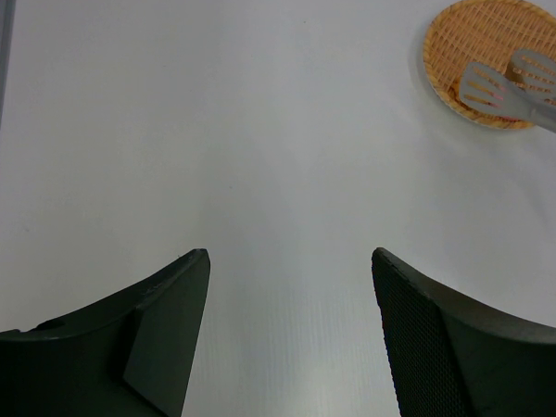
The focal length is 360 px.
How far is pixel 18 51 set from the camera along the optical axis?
45.4 cm

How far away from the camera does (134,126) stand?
0.422 m

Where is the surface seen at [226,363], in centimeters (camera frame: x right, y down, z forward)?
(-5.0, 15.2, 35.3)

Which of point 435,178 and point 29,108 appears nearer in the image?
point 435,178

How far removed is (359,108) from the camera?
0.419 metres

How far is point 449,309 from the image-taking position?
0.082 meters

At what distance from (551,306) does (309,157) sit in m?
0.292

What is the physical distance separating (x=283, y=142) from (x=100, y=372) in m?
0.362

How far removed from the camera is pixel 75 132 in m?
0.423

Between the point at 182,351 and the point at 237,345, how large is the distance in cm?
25.9

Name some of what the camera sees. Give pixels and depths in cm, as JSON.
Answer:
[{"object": "white table", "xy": [217, 127], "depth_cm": 41.8}]

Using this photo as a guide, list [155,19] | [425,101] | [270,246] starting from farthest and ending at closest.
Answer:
[155,19], [425,101], [270,246]

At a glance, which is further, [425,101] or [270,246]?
[425,101]

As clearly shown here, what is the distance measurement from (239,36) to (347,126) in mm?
177

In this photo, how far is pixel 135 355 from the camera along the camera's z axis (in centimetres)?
8.2

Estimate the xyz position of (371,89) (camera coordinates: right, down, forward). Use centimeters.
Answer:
(11.0, -14.1, 42.5)

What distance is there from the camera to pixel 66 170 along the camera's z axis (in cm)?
41.1

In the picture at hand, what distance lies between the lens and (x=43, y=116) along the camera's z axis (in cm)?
43.0
